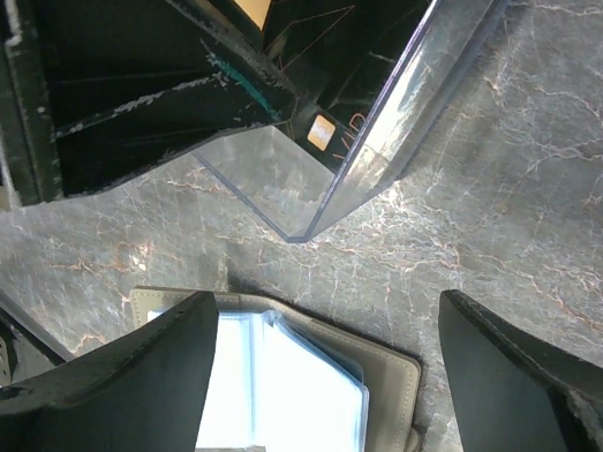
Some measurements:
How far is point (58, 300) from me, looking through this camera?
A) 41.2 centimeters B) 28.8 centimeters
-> A)
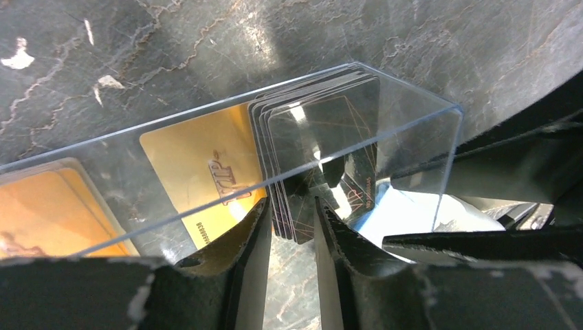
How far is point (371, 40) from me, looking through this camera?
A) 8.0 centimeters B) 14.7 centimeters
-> B)
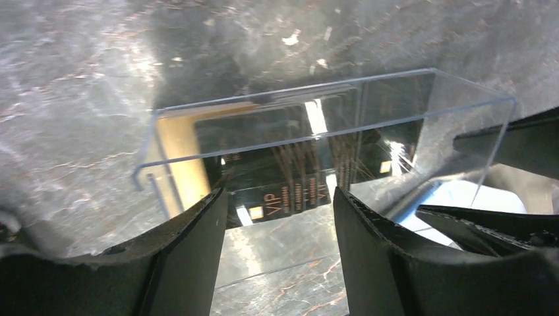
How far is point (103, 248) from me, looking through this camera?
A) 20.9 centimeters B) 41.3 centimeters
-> A)
